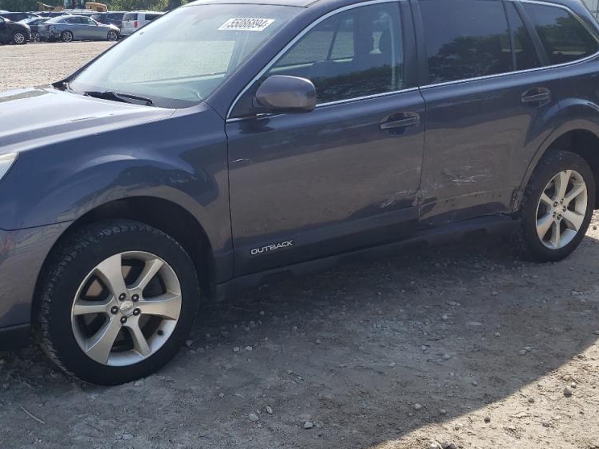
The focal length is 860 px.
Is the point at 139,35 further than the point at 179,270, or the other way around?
the point at 139,35

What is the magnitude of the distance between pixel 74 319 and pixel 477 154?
2.66 metres

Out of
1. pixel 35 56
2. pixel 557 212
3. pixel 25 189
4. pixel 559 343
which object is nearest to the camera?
pixel 25 189

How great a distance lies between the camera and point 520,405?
3.97 metres

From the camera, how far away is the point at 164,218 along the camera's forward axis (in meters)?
4.13

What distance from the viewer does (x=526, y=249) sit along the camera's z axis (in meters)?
5.81

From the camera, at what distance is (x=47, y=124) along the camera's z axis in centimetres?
398

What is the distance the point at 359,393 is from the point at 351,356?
414 mm

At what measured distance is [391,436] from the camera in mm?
3657

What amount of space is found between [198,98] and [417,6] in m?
1.55

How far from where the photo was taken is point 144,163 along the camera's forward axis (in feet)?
12.7

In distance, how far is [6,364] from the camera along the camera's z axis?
4185 mm

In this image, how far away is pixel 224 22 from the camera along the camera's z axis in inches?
192

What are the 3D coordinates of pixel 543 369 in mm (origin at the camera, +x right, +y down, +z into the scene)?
(1210, 725, 4356)

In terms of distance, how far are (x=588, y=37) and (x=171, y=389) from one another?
152 inches

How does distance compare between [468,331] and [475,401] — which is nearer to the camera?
[475,401]

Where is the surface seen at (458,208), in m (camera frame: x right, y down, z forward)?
(0.95, -0.09, 5.24)

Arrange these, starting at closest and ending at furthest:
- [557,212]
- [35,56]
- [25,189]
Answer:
[25,189] < [557,212] < [35,56]

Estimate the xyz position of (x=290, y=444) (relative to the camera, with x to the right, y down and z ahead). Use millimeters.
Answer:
(-39, 917, 3564)

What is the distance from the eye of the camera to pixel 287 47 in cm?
444

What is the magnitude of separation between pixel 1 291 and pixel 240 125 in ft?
4.60

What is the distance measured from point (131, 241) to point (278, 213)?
862mm

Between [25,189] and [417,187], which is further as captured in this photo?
[417,187]
